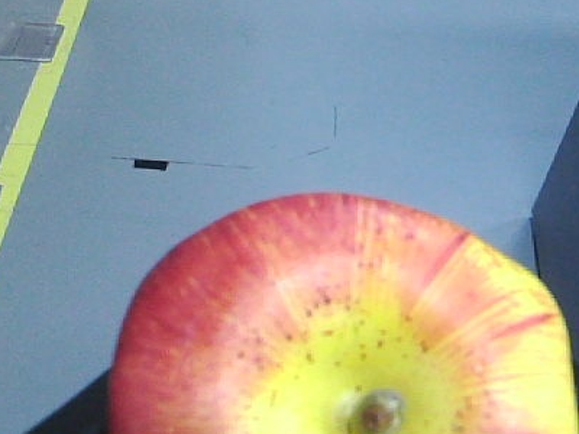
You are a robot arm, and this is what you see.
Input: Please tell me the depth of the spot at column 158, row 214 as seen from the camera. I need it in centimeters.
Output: Approximately 132.3cm.
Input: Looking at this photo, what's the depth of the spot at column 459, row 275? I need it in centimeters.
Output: I'd say 10.5cm.
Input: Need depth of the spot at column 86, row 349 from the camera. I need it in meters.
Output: Its depth is about 1.175m.
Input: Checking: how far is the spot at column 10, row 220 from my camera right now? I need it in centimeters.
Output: Maybe 133.4cm.
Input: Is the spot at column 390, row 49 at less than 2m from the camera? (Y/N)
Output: Y
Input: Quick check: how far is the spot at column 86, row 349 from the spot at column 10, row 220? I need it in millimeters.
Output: Close to 311mm.
